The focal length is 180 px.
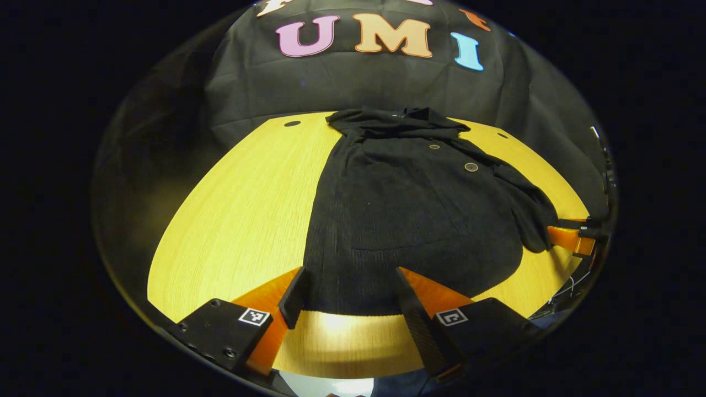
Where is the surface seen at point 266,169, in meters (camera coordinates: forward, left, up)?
(0.251, 0.140, 0.057)

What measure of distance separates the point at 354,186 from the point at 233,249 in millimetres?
161

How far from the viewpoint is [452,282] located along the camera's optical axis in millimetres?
116

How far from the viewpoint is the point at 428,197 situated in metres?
0.19

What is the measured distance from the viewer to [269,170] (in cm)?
24.7

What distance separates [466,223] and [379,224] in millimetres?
96

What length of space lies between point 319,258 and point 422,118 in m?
0.41

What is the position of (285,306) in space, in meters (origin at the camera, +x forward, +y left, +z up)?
(0.081, 0.041, -0.073)

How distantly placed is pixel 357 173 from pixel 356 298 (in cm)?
16.9

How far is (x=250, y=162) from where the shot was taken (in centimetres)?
27.1

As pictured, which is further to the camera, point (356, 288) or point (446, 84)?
point (446, 84)

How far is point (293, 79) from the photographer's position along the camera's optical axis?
551 mm

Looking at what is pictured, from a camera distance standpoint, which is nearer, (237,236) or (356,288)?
(356,288)

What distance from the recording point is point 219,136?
0.66m

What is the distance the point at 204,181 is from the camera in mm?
233

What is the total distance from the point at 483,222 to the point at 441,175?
0.310ft

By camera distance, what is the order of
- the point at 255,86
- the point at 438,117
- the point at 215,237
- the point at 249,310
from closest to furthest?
1. the point at 249,310
2. the point at 215,237
3. the point at 438,117
4. the point at 255,86

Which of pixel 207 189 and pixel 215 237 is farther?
pixel 207 189

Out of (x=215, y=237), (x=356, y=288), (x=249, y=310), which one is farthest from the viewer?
(x=215, y=237)

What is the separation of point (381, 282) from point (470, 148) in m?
0.33

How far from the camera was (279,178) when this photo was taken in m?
0.23

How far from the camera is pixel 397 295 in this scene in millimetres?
114

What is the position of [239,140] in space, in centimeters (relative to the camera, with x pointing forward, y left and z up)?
(71.3, 59.2, 35.2)
